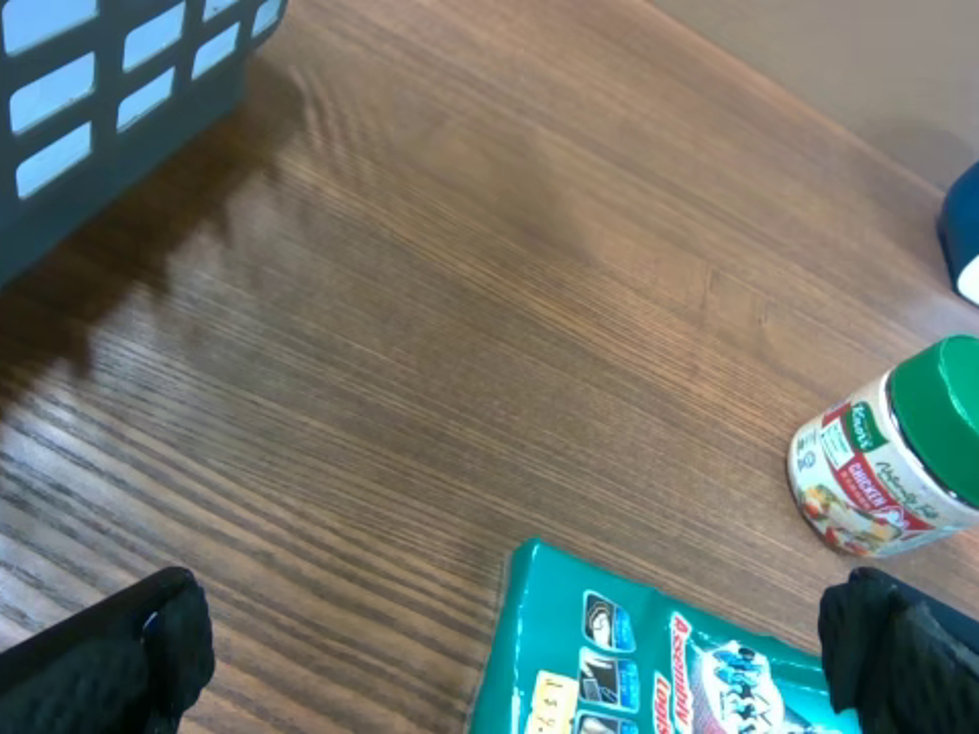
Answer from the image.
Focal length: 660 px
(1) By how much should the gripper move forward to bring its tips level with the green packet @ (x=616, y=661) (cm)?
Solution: Something like 6.6 cm.
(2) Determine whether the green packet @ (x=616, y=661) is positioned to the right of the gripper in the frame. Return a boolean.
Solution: True
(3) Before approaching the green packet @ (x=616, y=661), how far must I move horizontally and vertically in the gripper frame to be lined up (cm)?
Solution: The gripper should go 2.7 cm to the right and 9.1 cm down.
